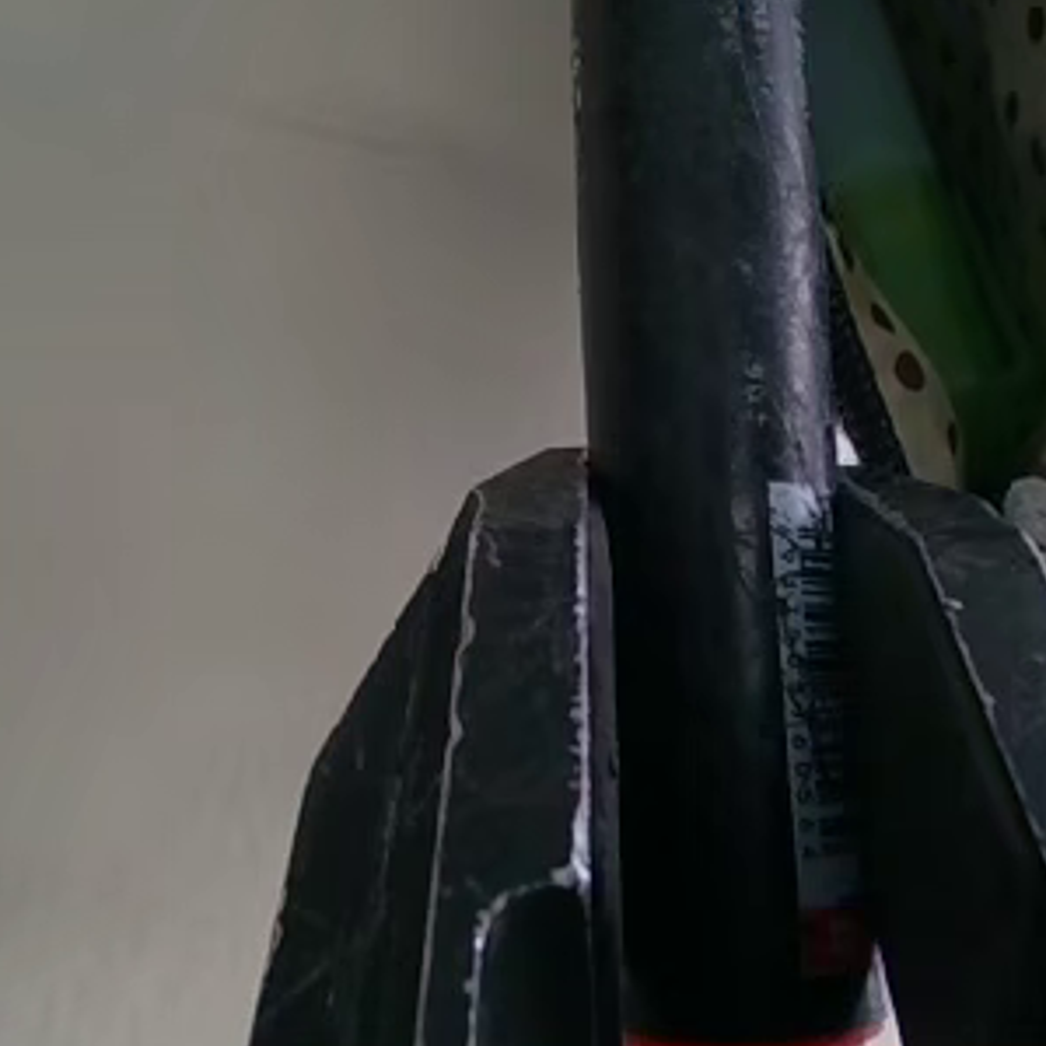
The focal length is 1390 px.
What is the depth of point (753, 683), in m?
0.086
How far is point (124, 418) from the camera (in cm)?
14.4
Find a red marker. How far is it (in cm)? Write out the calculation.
Location: (687, 211)
Edges: (583, 327), (827, 313)
Size in pixels = √((827 − 583)² + (327 − 313)²) = 244 px
True size ≈ 1.7 cm
Depth = focal length × true size ÷ size in pixels = 1390 × 1.7 ÷ 244 = 9.7 cm
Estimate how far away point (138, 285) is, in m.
0.147
